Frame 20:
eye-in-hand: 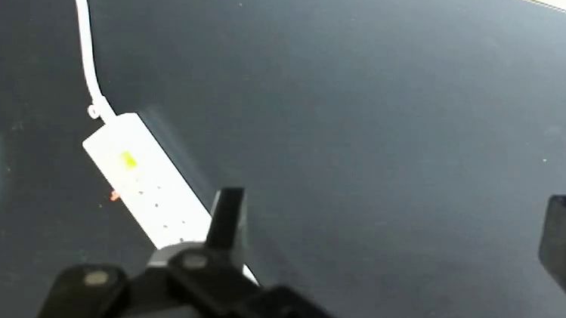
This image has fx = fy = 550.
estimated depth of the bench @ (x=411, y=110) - 517 millimeters.
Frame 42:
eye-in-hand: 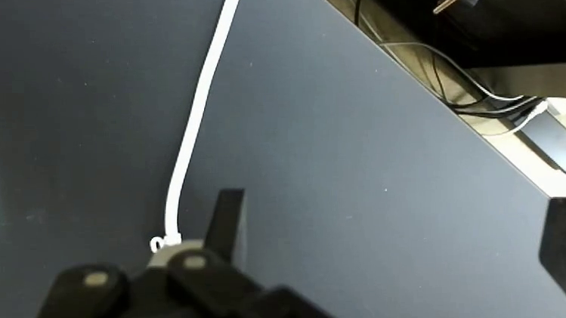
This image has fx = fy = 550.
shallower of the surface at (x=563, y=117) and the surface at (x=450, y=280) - The surface at (x=450, y=280).
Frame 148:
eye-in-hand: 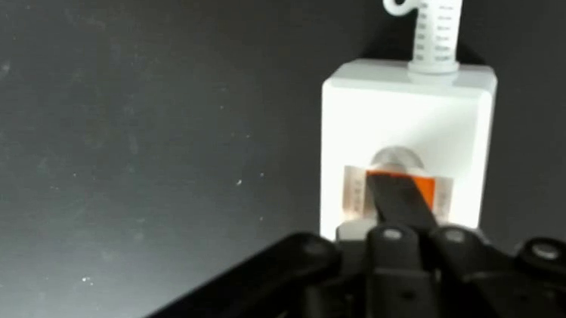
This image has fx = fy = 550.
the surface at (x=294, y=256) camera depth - 116 millimeters.
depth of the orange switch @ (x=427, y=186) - 166 millimeters.
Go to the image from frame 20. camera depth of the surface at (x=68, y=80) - 576 millimeters.
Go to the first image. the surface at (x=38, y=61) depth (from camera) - 579 millimeters.
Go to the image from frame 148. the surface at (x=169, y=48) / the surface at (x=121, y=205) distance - 82 millimeters.
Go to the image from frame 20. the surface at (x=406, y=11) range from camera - 502 millimeters.
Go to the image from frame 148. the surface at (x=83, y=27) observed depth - 239 millimeters.
